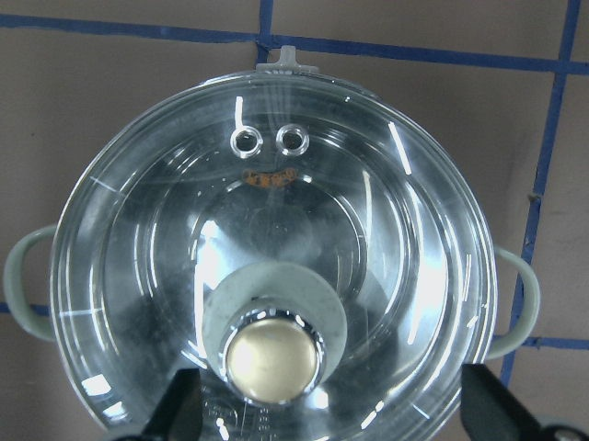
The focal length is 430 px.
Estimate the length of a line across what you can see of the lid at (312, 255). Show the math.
Actual size ≈ 23.5 cm
Edges: (53, 255), (491, 255)
Size in pixels = 491 - 53 = 438 px
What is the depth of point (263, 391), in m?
0.18
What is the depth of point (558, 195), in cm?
36.3
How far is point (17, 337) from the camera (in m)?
0.38
